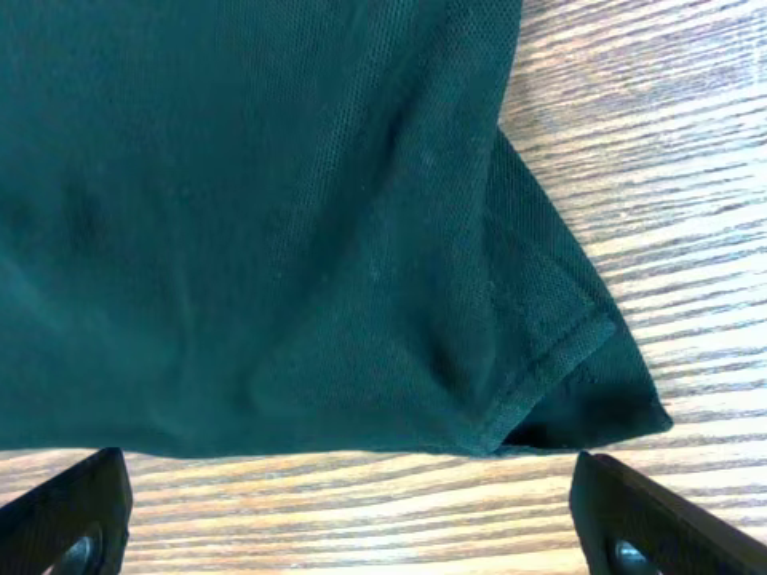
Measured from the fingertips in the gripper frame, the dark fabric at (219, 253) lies 43 mm to the left, 16 mm up and 73 mm forward.
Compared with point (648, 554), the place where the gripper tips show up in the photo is higher.
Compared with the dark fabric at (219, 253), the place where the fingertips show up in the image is lower.
